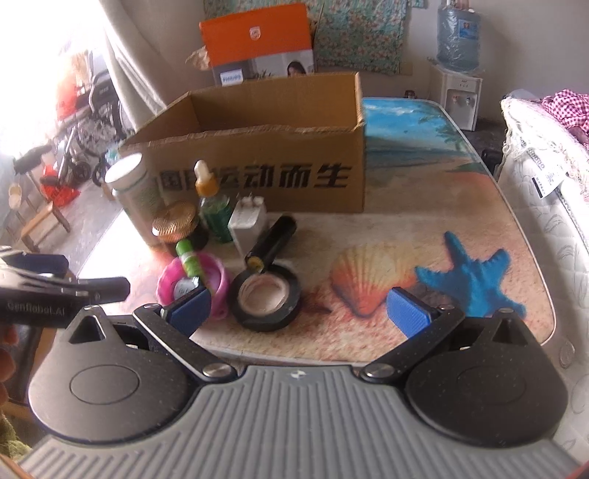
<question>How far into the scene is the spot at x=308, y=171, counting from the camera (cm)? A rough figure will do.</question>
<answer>about 29 centimetres</answer>
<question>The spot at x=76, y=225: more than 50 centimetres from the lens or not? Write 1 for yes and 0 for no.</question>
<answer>1</answer>
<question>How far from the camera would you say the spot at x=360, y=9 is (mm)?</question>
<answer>about 1235 millimetres</answer>
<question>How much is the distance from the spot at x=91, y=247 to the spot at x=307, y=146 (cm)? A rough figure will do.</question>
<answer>about 132 centimetres</answer>
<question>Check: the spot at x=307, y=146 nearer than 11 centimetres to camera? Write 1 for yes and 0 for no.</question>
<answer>0</answer>
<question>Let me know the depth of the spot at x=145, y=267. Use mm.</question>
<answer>about 302 millimetres</answer>
